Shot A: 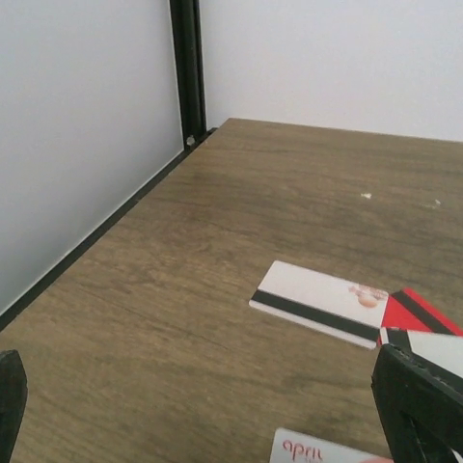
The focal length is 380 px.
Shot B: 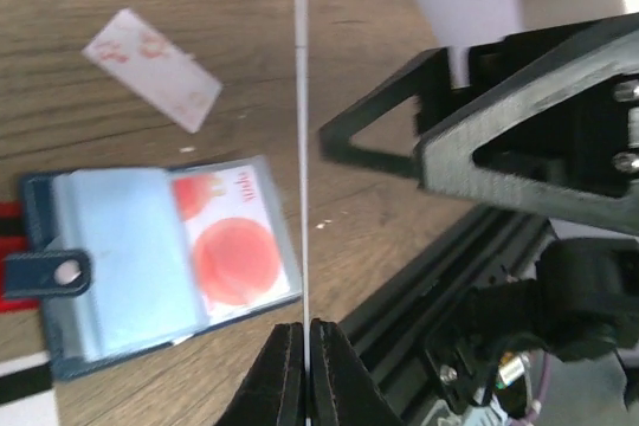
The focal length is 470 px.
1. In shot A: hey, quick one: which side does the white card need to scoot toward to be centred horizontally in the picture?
left
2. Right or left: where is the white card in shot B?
left
